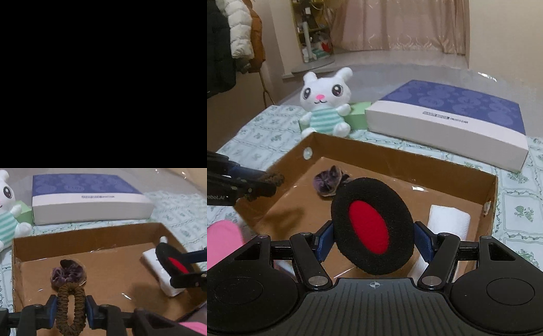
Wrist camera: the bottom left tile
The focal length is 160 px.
The distance between the lens and point column 86, row 268 is 0.312 m.
As far as I can tell, the purple velvet scrunchie near column 68, row 272 is 0.258 m from the camera.
A straight line from the purple velvet scrunchie near column 68, row 272 to the open brown cardboard box near column 119, row 273 would be 0.108 m long.
From the lens, the open brown cardboard box near column 119, row 273 is about 0.318 m away.
Taking point column 190, row 302 as the reference, point column 185, row 176 is farther away by 1.060 m.
distance from point column 86, row 268 to point column 4, row 281 is roughly 0.160 m
